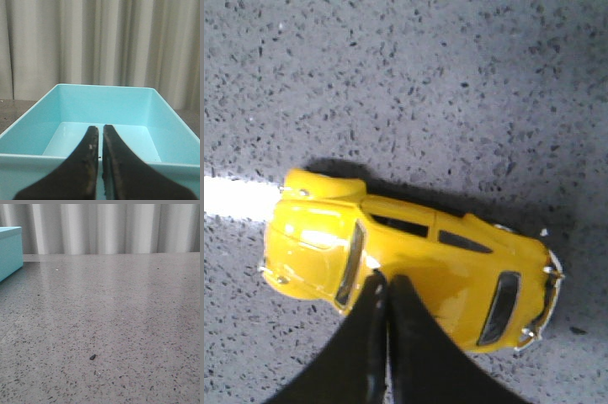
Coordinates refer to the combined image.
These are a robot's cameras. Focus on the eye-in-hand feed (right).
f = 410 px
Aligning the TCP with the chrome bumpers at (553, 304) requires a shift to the right.
